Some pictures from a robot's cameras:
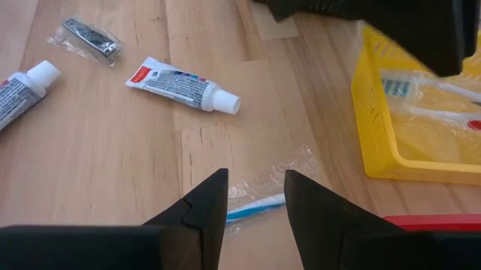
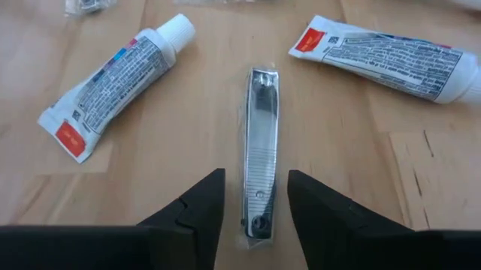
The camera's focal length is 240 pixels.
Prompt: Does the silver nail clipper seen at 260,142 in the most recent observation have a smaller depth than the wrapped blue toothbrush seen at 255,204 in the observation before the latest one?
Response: yes

